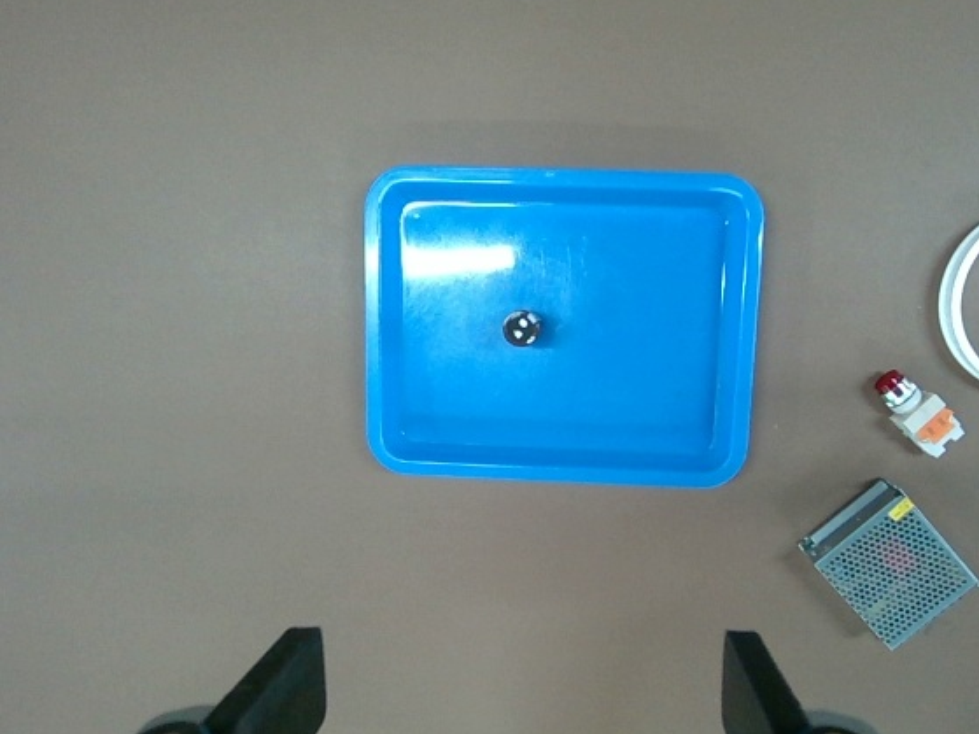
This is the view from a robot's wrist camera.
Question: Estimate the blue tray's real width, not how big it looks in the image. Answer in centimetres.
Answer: 33.2 centimeters

